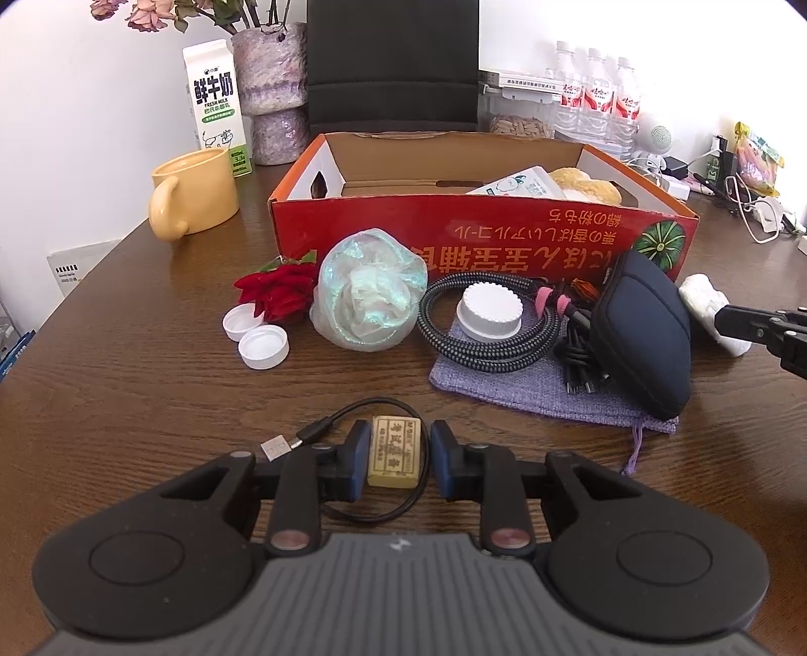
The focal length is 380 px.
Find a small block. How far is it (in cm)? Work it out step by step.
Pixel: (395, 450)
Opposite edges: (392, 488), (398, 416)
Size in pixels = √((398 - 392)² + (488 - 416)²) = 72 px
Physical size ≈ 2.9 cm
Depth = focal length × physical size / size in pixels = 380 × 2.9 / 72 = 15.3 cm
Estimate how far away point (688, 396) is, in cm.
14.1
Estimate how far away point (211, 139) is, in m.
0.45
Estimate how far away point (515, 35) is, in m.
0.47
